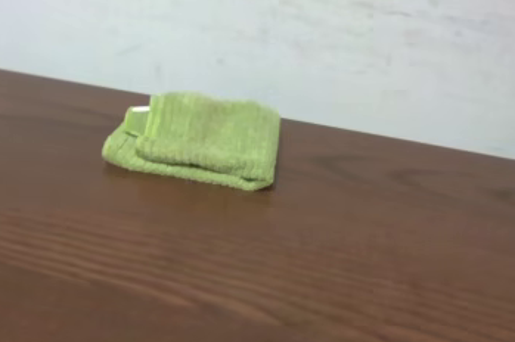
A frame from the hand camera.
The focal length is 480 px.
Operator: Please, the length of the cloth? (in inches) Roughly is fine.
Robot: I'd say 6 inches.
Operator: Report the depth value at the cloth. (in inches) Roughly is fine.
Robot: Roughly 19 inches.
